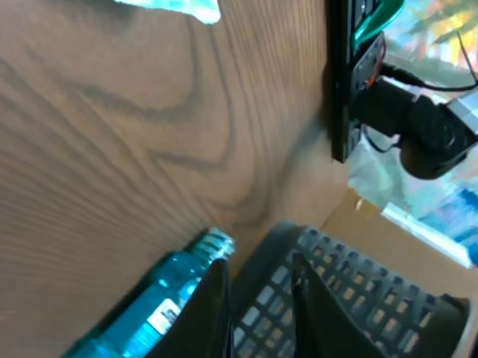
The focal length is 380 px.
1. If you kept only the pixel columns with index above width / 2, would the bottle at (135, 330) still be visible?
[A] no
[B] yes
[A]
2. Measuring the gap starting at the bottle at (135, 330) and ending at the gripper, which direction would the ruler point, from the camera's view, left or right?
[A] left
[B] right
[B]
